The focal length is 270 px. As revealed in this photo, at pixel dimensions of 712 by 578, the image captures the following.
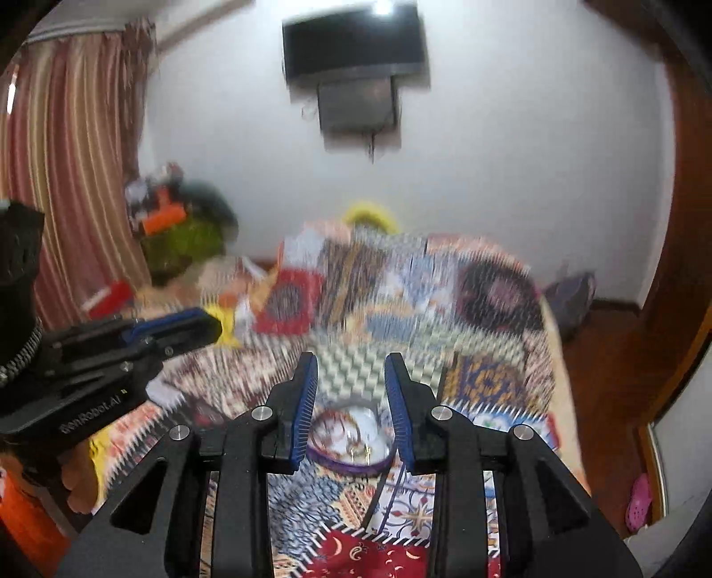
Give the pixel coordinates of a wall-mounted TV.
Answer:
[353,40]

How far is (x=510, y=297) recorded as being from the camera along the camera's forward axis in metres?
0.623

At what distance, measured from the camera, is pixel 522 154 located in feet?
3.521

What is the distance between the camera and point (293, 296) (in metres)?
0.723

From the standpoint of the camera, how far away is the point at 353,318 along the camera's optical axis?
2.038ft

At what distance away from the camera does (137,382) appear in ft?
0.292

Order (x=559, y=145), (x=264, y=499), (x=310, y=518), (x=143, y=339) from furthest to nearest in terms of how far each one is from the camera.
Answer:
1. (x=559, y=145)
2. (x=310, y=518)
3. (x=143, y=339)
4. (x=264, y=499)

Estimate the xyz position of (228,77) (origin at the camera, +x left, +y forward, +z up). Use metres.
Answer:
(0.750, 1.214, 1.377)

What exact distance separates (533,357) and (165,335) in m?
0.651

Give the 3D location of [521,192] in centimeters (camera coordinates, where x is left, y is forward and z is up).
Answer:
(-93.3, 118.0, 54.2)

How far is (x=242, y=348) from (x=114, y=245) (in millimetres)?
1692

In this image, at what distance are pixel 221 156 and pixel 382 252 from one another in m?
1.398

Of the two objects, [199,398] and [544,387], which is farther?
[544,387]

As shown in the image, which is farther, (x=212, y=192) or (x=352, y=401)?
(x=212, y=192)

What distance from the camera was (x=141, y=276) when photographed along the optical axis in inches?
60.99

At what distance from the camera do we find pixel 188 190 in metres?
1.410

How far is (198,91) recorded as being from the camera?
129.2cm

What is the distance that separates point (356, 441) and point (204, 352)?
0.316 metres
